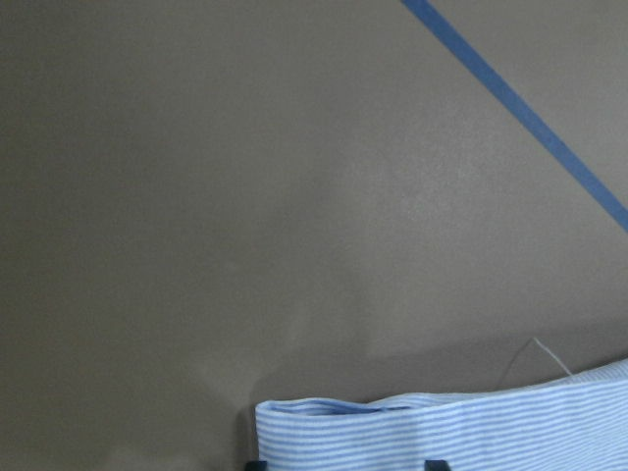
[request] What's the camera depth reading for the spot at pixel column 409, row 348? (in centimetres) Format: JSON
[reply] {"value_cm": 18.9}
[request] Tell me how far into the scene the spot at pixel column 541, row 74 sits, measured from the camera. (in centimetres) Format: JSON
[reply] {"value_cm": 22.0}
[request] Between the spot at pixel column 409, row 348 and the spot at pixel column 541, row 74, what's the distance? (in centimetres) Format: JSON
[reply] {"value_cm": 14.7}
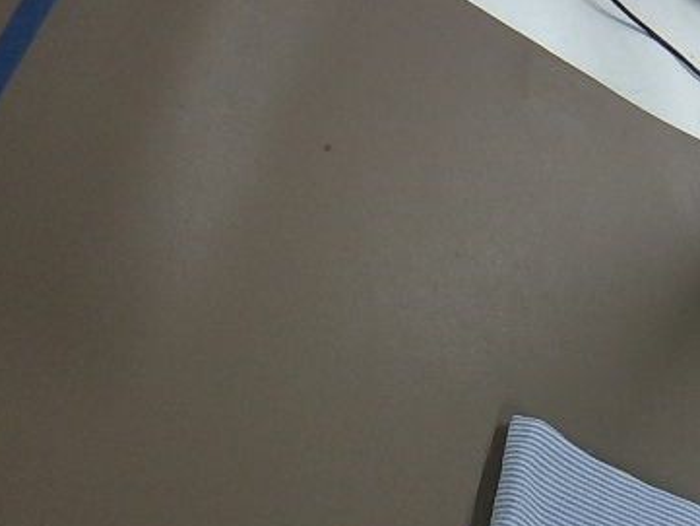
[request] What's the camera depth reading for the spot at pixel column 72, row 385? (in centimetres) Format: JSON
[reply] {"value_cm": 30.4}
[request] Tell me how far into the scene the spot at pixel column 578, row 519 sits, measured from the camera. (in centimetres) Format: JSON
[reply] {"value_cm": 36.2}
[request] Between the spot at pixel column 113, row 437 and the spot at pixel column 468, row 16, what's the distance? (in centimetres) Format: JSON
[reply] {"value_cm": 26.5}
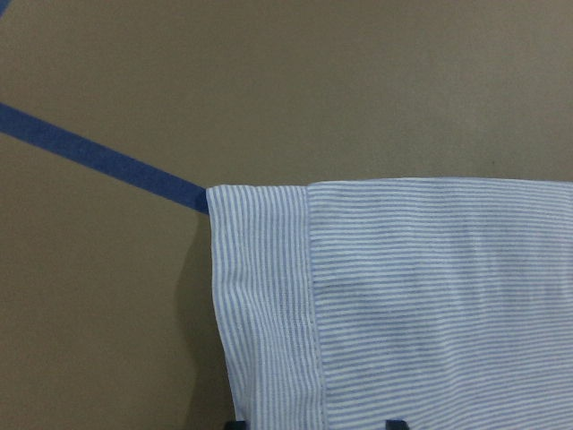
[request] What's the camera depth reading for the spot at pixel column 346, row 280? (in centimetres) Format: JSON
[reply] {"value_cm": 18.4}
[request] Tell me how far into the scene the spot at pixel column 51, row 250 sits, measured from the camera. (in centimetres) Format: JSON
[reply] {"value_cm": 14.7}
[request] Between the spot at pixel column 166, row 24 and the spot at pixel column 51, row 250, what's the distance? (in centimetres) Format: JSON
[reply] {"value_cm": 10.0}
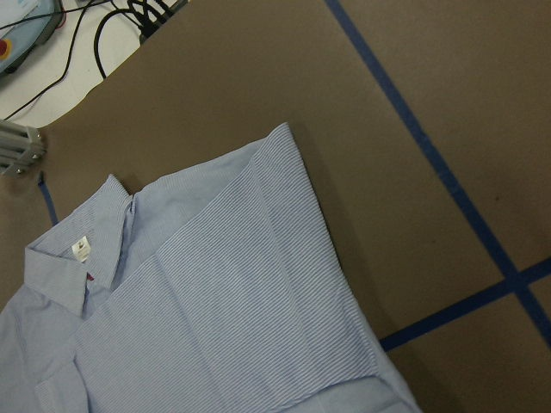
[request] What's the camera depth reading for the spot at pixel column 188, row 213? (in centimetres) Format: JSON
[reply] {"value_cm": 40.5}
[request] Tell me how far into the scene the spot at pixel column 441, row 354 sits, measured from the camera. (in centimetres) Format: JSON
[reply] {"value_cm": 29.8}
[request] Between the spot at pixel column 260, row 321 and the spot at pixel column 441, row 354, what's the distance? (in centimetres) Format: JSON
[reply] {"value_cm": 15.0}
